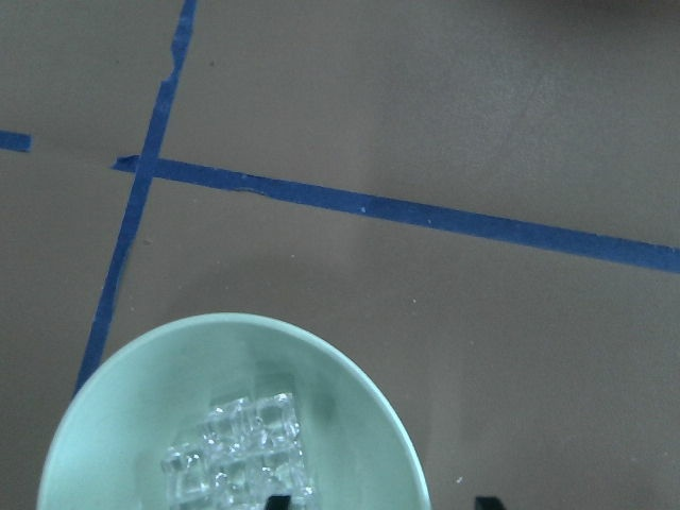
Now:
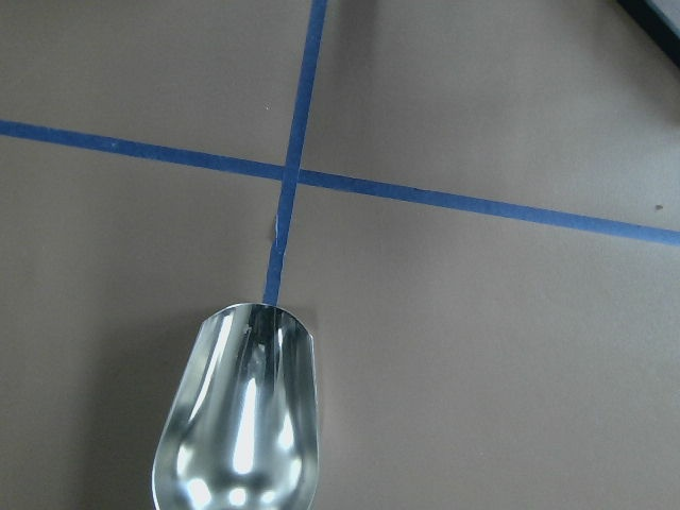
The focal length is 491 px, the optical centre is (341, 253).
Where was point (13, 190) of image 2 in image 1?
[624, 351]
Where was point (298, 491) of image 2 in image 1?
out of view
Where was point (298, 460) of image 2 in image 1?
out of view
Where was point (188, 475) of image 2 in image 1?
out of view
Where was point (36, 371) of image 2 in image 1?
out of view
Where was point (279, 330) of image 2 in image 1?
out of view
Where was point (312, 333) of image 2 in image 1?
out of view
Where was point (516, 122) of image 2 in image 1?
out of view
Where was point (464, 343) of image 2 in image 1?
out of view
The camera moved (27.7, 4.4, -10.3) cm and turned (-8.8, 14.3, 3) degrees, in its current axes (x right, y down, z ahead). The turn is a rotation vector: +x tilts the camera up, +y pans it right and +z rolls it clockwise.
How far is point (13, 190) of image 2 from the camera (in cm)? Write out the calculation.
Match in image 1: (624, 351)
Lens distortion: small
Corrected for the turn = (624, 351) rotated by (8.8, -14.3, -3) degrees = (478, 258)
Disparity in x = 478 - 13 = 465 px
Pixels from centre = 478 - 341 = 137 px
Depth = (focal length * move right - pixels from centre * move ahead) / disparity = (491 * 27.7 - 137 * (-10.3)) / 465 = (13600.7 - (-1411.1)) / 465 = 15011.8 / 465 = 32.3 cm
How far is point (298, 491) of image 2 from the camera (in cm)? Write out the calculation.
Match in image 1: out of view, so can't triangulate
Depth: about 30.7 cm
